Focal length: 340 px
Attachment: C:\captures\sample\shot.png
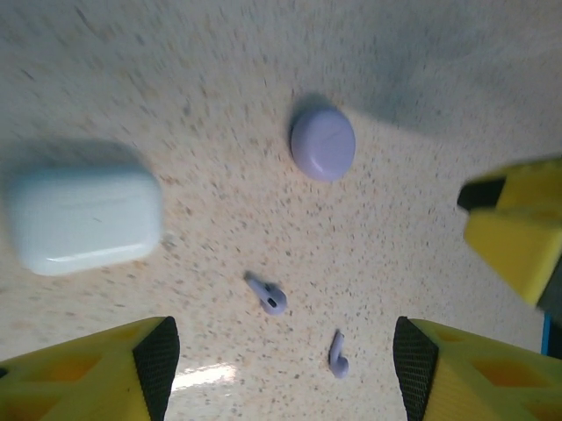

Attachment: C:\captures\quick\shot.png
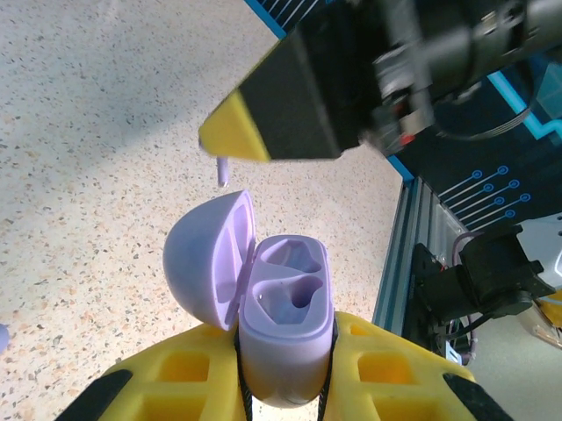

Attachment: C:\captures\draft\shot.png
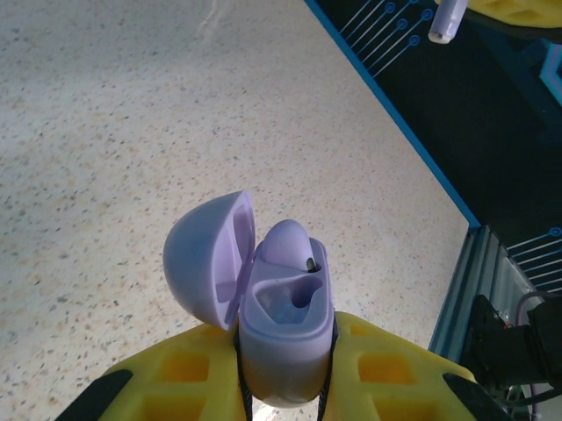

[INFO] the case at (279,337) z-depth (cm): 6.4
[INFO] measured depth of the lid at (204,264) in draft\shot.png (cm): 6.5
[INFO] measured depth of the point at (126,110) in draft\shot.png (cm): 28.1
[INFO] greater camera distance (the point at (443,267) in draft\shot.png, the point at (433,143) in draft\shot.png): point at (433,143) in draft\shot.png
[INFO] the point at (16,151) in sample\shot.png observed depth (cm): 14.1
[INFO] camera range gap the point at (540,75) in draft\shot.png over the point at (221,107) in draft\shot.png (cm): 18.1
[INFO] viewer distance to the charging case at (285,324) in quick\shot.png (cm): 6.7
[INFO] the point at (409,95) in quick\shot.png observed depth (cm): 13.8
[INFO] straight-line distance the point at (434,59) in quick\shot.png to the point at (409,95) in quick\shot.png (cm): 2.9
